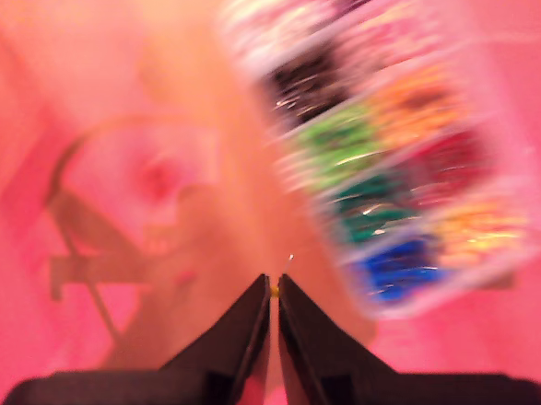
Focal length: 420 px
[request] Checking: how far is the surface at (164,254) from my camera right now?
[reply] About 6.5 inches from the camera.
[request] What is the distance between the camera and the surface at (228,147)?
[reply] Around 6.3 inches.
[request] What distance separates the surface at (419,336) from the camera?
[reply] 6.4 inches.
